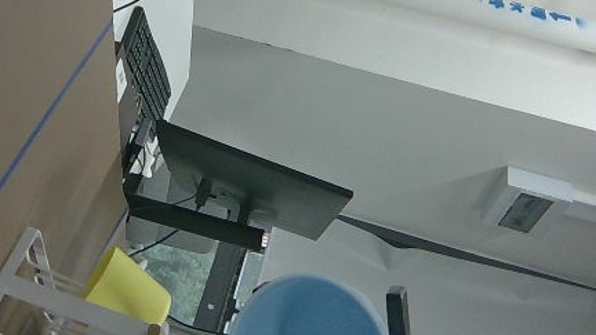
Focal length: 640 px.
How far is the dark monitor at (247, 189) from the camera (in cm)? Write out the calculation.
Actual size ~ 31.3 cm
Endpoints: (163, 158), (331, 221)
Apparent size = sqrt((331 - 163)**2 + (221 - 158)**2) = 179 px
Depth = focal length * actual size / apparent size = 640 * 31.3 / 179 = 111.9 cm
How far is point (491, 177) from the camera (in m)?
2.528
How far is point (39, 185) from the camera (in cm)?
68.4
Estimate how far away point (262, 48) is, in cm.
241.5
